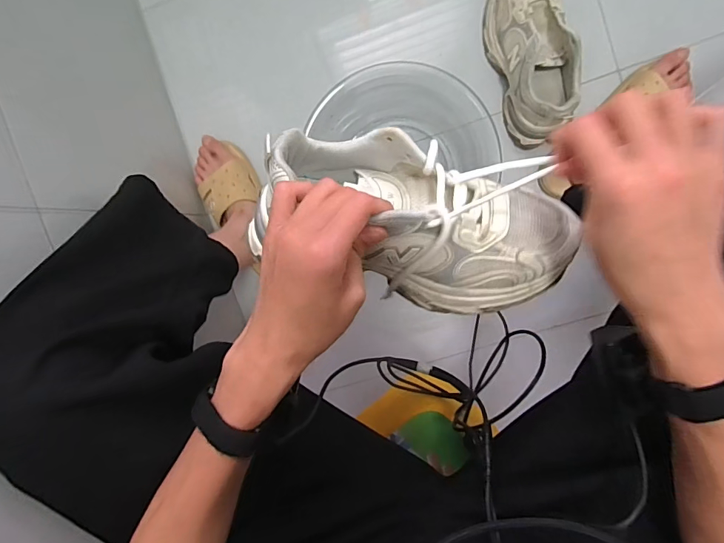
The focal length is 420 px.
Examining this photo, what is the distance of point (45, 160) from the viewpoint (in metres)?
0.55

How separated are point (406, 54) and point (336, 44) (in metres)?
0.14

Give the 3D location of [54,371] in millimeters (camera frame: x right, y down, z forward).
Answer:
(-219, 71, 300)

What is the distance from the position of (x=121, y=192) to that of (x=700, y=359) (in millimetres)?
588

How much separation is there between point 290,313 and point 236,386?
0.07 metres

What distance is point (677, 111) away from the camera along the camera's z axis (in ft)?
0.82

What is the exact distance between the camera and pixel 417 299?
1.264ft

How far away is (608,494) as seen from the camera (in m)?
0.37

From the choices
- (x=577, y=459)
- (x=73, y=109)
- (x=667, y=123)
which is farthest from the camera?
(x=73, y=109)

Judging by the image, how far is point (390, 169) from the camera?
0.37m

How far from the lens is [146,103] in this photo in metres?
0.75

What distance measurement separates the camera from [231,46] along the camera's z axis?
79.4 cm

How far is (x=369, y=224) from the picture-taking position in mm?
291

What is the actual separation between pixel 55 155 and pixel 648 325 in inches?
27.40

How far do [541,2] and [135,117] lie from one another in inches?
27.46

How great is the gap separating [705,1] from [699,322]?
2.488 ft

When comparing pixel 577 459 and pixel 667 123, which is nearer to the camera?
pixel 667 123

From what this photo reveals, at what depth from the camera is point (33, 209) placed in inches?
17.49

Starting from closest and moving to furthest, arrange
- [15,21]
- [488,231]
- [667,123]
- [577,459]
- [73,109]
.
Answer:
1. [667,123]
2. [488,231]
3. [577,459]
4. [15,21]
5. [73,109]

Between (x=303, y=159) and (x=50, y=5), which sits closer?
(x=303, y=159)

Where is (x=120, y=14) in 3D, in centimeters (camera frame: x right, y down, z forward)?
(-41.7, -44.4, 72.8)

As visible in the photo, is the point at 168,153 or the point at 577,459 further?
the point at 168,153

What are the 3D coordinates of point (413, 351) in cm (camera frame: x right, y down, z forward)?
(9.9, 15.3, 81.0)
